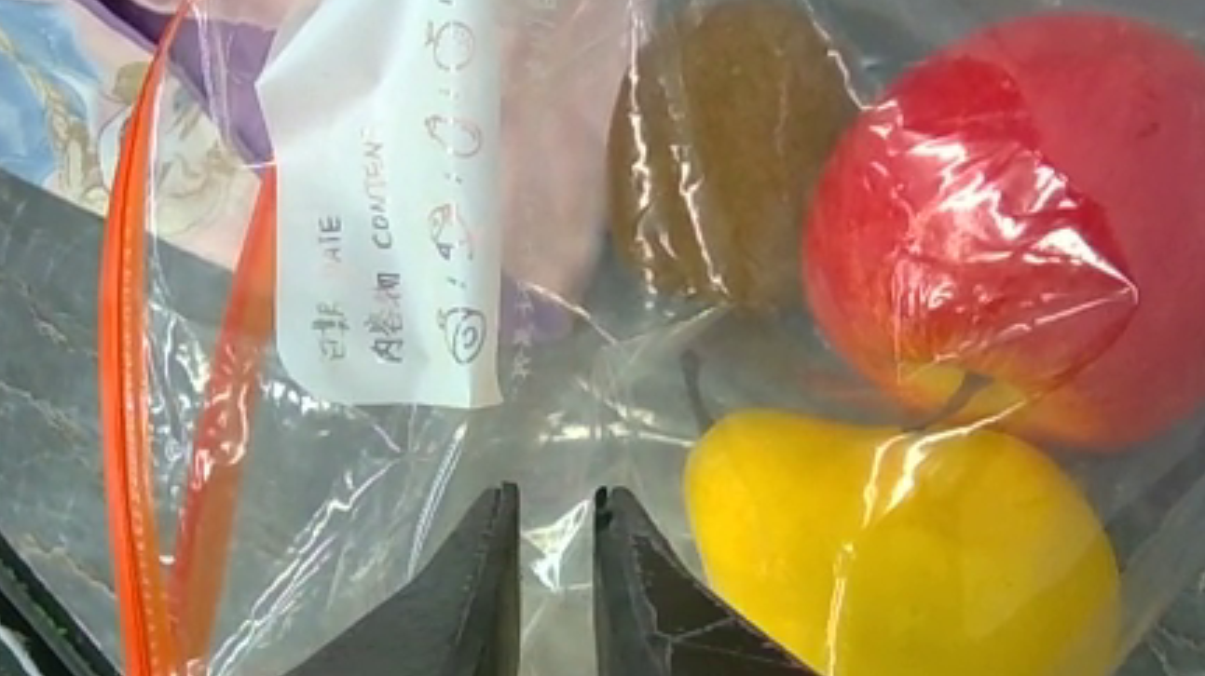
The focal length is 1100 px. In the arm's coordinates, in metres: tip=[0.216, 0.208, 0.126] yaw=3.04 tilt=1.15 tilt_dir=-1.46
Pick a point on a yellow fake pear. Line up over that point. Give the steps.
Yellow fake pear: pixel (924, 562)
Where the gripper would land: (701, 532)
Error right in the image: about 0.042 m
Error up in the image: about -0.008 m
Image right, in the arm's axes = (cos(yaw), sin(yaw)) = (cos(3.04), sin(3.04)) = (-0.995, 0.101)
Image up, in the arm's axes = (-sin(yaw), cos(yaw)) = (-0.101, -0.995)
Move = error right * image right + error up * image up = 0.042 * (-0.995, 0.101) + (-0.008) * (-0.101, -0.995) = (-0.041, 0.012) m
New position = tip + move = (0.216, 0.208) + (-0.041, 0.012) = (0.175, 0.220) m
Distance to move = sqrt((-0.041)^2 + 0.012^2) = 0.043 m
Lined up to begin with (within 0.02 m)? 0.043 >= 0.02, so no
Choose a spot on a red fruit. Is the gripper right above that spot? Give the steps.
Red fruit: pixel (1049, 219)
Where the gripper would land: (701, 532)
Error right in the image: about 0.066 m
Error up in the image: about 0.044 m
Image right, in the arm's axes = (cos(yaw), sin(yaw)) = (cos(3.04), sin(3.04)) = (-0.995, 0.101)
Image up, in the arm's axes = (-sin(yaw), cos(yaw)) = (-0.101, -0.995)
Move = error right * image right + error up * image up = 0.066 * (-0.995, 0.101) + 0.044 * (-0.101, -0.995) = (-0.070, -0.037) m
New position = tip + move = (0.216, 0.208) + (-0.070, -0.037) = (0.146, 0.171) m
Distance to move = sqrt((-0.070)^2 + (-0.037)^2) = 0.079 m
Lined up (within 0.02 m)? 0.079 >= 0.02, so no
